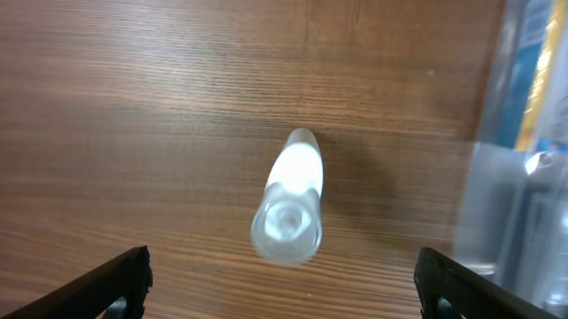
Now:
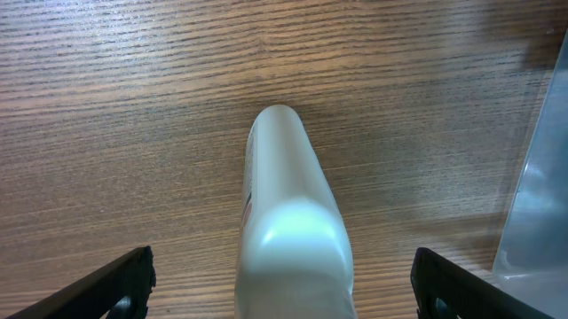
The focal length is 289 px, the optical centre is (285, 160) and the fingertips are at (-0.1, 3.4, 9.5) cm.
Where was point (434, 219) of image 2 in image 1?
[401, 235]
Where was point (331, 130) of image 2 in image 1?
[334, 152]
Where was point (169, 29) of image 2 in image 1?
[254, 77]
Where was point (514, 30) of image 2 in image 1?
[450, 112]
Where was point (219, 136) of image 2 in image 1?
[265, 141]
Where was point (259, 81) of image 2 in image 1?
[296, 113]
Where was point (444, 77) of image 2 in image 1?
[406, 133]
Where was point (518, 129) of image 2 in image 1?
[457, 177]
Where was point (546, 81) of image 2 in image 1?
[472, 148]
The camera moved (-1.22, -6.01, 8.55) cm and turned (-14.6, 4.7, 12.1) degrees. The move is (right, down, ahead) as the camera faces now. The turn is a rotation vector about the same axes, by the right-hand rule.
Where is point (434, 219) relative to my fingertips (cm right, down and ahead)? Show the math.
In image 1: (401, 235)
Lens distortion: small
Without the rotation = (401, 235) rotated by (14.6, -4.7, -12.1) degrees = (377, 137)
Parallax in y = 137 - 219 = -82 px
Pixels from centre = 137 - 160 = -23 px
Depth = (focal length * move down - pixels from centre * move ahead) / parallax = (289 * (-6.01) - (-23) * 8.55) / (-82) = (-1736.89 - (-196.65)) / (-82) = -1540.24 / (-82) = 18.8 cm
Right of the camera = (x - centre x) * depth / focal length = (434 - 285) * 18.8 / 289 = 9.7 cm
Down from the camera = (y - centre y) * depth / focal length = (219 - 160) * 18.8 / 289 = 3.8 cm
Offset = (right, down, depth) - fingertips = (9.7, 3.8, 18.8) - (-0.1, 3.4, 9.5) = (9.8, 0.4, 9.3) cm
Between the fingers? no
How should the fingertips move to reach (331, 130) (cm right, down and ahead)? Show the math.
In image 1: (334, 152)
Lens distortion: small
Without the rotation = (334, 152) rotated by (14.6, -4.7, -12.1) degrees = (301, 69)
Parallax in y = 69 - 130 = -61 px
Pixels from centre = 69 - 160 = -91 px
Depth = (focal length * move down - pixels from centre * move ahead) / parallax = (289 * (-6.01) - (-91) * 8.55) / (-61) = (-1736.89 - (-778.05)) / (-61) = -958.84 / (-61) = 15.7 cm
Right of the camera = (x - centre x) * depth / focal length = (331 - 285) * 15.7 / 289 = 2.5 cm
Down from the camera = (y - centre y) * depth / focal length = (130 - 160) * 15.7 / 289 = -1.6 cm
Offset = (right, down, depth) - fingertips = (2.5, -1.6, 15.7) - (-0.1, 3.4, 9.5) = (2.6, -5.0, 6.2) cm
Between the fingers? no
